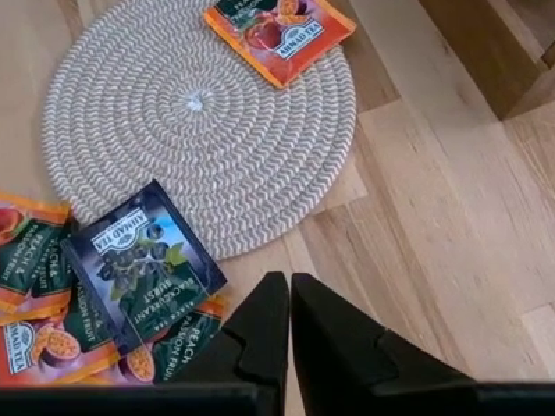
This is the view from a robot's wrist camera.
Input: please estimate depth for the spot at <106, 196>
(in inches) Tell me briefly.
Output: In camera coordinates, the spot at <106, 196> has a depth of 10.2 in.
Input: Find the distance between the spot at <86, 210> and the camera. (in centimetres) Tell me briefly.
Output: In this image, the depth of the spot at <86, 210> is roughly 25.9 cm.
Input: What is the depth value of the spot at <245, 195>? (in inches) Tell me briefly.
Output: The estimated depth of the spot at <245, 195> from the camera is 10.2 in.
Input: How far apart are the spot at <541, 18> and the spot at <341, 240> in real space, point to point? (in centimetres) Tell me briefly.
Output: The real-world distance between the spot at <541, 18> and the spot at <341, 240> is approximately 18.6 cm.
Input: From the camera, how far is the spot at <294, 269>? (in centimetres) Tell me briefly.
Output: The distance from the camera to the spot at <294, 269> is 24.9 cm.
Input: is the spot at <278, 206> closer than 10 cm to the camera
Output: No.
